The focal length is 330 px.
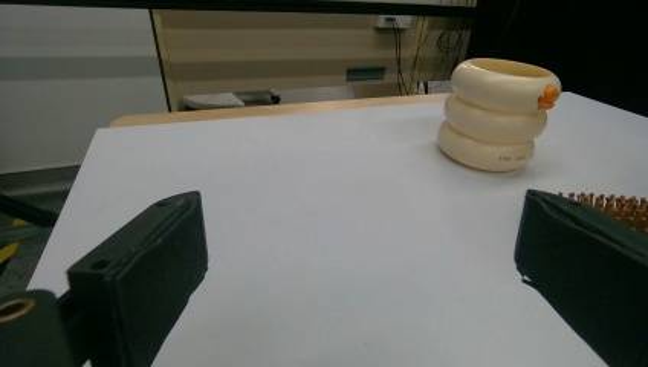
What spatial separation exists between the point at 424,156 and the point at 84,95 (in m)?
1.341

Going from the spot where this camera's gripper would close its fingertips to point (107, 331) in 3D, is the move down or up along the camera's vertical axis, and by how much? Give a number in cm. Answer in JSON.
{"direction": "down", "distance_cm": 1.8}

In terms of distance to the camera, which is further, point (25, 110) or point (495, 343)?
point (25, 110)

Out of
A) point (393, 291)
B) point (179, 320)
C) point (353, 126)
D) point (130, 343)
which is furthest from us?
point (353, 126)

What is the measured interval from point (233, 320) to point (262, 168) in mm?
171

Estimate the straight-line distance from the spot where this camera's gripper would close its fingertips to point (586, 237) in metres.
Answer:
0.064

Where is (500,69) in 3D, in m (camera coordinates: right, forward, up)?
(0.194, 0.365, 0.126)

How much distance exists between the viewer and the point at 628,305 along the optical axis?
2.45 inches

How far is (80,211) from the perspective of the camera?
0.257 metres

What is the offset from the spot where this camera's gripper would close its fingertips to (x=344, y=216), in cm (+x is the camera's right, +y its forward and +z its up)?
(0.7, 16.0, -2.0)

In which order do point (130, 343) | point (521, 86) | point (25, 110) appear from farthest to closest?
point (25, 110)
point (521, 86)
point (130, 343)

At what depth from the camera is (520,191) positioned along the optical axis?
1.062 feet

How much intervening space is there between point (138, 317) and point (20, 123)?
1.576 metres

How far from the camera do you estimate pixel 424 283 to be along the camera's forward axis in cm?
21.8

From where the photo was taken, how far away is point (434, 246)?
0.817 ft

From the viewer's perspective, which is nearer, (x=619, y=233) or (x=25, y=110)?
(x=619, y=233)

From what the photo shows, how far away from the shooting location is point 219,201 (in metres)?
0.280

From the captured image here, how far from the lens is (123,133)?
37.8 centimetres

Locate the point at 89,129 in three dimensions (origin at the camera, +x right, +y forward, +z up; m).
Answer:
(-0.918, 1.283, 0.212)

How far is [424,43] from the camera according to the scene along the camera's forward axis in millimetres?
1658

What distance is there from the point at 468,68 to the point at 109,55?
1301 mm

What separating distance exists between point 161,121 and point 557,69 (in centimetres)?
158.7

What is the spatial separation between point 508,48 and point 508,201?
136.2 centimetres

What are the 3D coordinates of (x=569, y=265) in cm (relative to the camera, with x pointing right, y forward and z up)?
(5.5, 7.4, -1.8)

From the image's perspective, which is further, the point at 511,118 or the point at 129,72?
the point at 129,72

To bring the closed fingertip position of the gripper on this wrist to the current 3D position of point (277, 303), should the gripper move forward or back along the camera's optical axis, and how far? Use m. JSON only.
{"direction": "forward", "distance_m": 0.084}

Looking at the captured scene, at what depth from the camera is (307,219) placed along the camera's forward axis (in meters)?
0.268
